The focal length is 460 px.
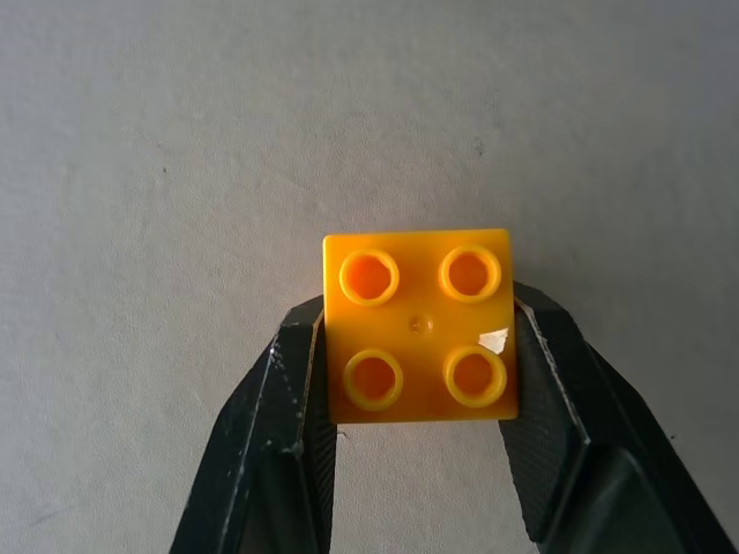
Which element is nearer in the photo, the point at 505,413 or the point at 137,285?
the point at 505,413

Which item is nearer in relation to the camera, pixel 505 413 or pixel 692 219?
pixel 505 413

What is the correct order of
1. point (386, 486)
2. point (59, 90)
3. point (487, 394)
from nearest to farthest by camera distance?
point (487, 394) → point (386, 486) → point (59, 90)

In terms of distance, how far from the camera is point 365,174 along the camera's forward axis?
125 mm

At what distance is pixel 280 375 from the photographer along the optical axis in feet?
0.227

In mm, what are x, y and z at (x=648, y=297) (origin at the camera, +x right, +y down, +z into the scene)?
(69, 5, 112)

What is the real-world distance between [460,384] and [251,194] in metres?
0.079

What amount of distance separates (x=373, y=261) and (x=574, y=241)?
63 millimetres

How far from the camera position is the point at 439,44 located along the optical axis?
0.423 feet

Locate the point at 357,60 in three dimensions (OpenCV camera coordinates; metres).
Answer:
(-0.003, -0.062, 0.130)

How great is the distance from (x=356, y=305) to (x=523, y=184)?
2.59 inches

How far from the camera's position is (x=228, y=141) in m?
0.128

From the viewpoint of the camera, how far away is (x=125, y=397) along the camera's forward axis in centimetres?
12.2

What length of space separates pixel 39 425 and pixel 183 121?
93mm

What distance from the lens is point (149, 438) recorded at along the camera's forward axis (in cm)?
12.1

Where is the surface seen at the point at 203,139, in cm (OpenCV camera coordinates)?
(-4.7, -4.0, 12.9)

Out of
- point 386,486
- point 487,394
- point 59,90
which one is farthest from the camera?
point 59,90

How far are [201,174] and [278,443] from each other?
3.58 inches

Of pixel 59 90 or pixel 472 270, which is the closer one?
pixel 472 270

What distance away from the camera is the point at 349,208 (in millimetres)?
124

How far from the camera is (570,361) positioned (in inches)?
2.66

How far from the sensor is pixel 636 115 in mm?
121

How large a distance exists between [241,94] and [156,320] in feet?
0.223
